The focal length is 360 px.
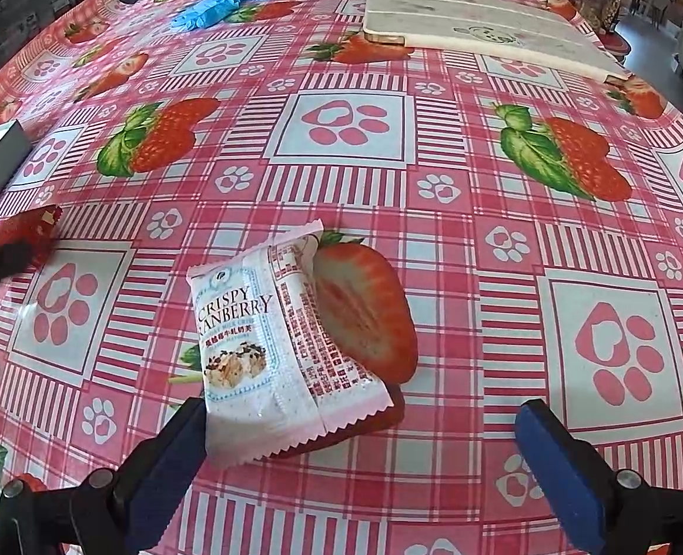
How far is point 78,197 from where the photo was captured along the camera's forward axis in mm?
178

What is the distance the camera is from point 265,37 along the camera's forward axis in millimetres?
271

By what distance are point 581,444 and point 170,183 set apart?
0.671ft

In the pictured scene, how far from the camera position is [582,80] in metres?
0.227

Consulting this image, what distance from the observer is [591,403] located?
0.337 ft

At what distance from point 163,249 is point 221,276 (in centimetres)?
4.9

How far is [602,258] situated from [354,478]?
0.140 metres

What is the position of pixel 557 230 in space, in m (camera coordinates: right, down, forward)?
(0.098, -0.023, 0.143)

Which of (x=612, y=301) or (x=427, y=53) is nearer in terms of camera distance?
(x=612, y=301)

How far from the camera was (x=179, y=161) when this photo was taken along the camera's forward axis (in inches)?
7.10

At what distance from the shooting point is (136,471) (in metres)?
0.065

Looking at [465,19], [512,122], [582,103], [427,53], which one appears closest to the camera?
[512,122]

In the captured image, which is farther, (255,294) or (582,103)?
(582,103)

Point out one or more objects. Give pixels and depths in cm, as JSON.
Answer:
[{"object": "long white board", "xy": [485, 34], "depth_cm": 24.0}]

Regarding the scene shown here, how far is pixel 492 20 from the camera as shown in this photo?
0.267m

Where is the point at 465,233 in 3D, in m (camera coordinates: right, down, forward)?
(0.052, -0.019, 0.145)

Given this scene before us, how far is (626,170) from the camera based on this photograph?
6.48 inches

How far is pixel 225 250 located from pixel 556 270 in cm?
13.9
